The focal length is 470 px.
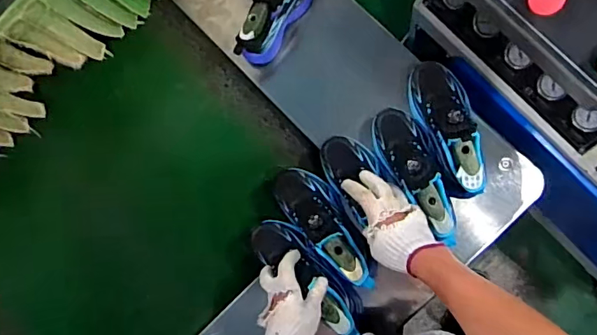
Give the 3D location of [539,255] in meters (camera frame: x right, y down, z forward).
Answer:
(0.713, 0.262, 1.378)

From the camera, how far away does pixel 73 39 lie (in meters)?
0.889

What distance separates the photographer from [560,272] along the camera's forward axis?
1.369 metres

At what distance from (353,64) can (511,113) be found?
325mm

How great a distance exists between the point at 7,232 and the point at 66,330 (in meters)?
0.249

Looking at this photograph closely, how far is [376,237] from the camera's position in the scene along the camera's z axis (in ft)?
2.183

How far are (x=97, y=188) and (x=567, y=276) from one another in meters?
1.297

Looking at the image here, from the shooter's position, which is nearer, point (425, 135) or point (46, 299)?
point (425, 135)

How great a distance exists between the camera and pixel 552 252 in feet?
4.454

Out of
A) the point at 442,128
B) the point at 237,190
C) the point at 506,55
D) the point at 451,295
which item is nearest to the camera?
the point at 451,295

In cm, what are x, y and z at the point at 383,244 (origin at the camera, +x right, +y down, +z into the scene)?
(11.9, 10.7, 65.3)

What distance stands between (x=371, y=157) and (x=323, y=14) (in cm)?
30.3

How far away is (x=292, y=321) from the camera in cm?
63.6

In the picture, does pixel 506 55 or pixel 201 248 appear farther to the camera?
pixel 201 248

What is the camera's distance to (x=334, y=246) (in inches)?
28.86

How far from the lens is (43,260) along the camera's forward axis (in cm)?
102.1

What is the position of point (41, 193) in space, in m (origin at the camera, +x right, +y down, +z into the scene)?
(-0.556, 0.057, 1.031)

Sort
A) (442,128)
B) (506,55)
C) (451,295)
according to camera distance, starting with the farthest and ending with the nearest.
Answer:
(506,55) > (442,128) > (451,295)

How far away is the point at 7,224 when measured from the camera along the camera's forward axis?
3.365 feet

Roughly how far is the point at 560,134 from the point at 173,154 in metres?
0.756

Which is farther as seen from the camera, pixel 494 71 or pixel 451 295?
pixel 494 71

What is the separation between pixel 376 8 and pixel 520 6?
43.07 inches

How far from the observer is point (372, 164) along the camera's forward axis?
2.626 ft
